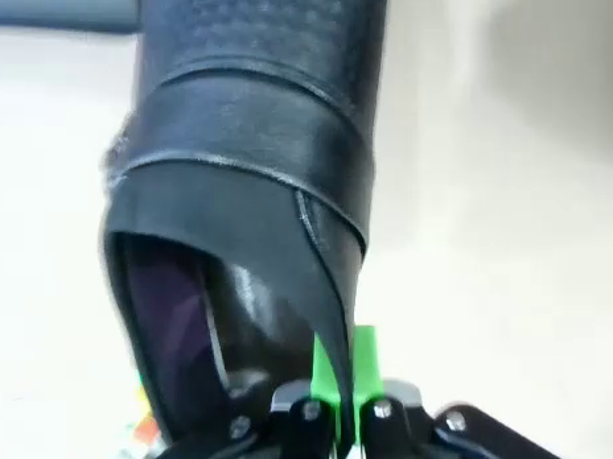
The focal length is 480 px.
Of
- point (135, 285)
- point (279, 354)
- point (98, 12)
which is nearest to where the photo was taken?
point (135, 285)

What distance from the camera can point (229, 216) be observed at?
0.314 feet

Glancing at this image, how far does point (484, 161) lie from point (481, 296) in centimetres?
9.3

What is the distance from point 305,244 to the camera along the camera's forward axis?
0.098 metres

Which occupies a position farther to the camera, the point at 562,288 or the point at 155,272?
the point at 562,288

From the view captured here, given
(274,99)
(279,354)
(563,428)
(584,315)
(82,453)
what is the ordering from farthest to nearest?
(82,453), (563,428), (584,315), (279,354), (274,99)

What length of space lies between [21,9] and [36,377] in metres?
0.688

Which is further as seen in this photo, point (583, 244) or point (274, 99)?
point (583, 244)

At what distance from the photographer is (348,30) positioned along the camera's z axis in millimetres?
109

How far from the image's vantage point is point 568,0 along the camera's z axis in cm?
18.5

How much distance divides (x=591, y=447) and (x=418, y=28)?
0.368 meters

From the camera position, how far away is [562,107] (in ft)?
0.702

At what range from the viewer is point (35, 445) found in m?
0.606

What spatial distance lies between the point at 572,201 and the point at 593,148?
0.110 feet

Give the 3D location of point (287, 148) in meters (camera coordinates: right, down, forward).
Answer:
(-0.004, -0.017, 0.098)

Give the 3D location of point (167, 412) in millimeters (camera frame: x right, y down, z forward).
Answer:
(-42, 54, 131)

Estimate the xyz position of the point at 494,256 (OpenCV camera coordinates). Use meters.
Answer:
(0.113, 0.017, 0.272)

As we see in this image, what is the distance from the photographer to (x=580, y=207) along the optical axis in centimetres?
23.8

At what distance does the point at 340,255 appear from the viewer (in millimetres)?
103

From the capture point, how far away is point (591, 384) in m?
0.300

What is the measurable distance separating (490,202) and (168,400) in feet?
0.658

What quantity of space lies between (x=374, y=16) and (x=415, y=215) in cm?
17.0

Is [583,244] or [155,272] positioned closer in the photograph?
[155,272]
